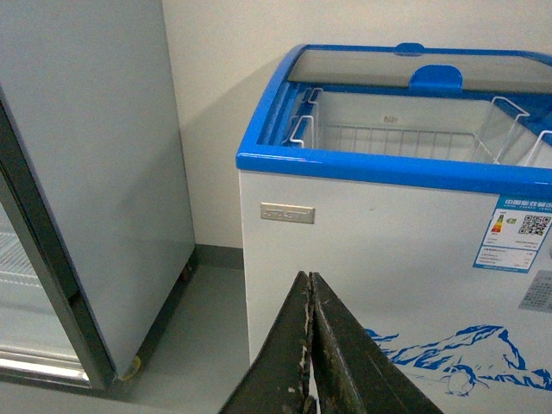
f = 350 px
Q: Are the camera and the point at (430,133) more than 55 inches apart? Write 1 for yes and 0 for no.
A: 0
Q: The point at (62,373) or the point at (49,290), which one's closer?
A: point at (49,290)
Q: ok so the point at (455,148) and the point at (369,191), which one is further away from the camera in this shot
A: point at (455,148)
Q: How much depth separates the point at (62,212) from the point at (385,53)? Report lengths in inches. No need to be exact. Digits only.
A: 6
